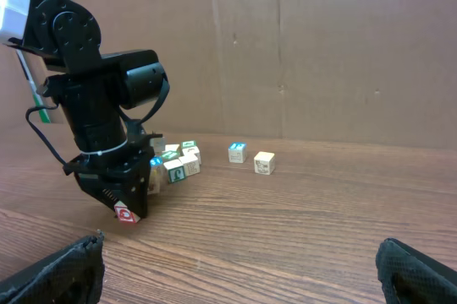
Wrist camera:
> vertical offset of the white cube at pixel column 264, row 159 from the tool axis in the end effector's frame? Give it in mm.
147 millimeters down.
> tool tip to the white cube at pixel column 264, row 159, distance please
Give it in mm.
399 millimeters.
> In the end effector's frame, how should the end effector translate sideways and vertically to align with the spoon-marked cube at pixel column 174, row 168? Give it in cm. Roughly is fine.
13 centimeters left / 16 centimeters down.
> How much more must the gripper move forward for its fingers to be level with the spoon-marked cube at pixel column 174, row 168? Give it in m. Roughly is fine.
0.36 meters.
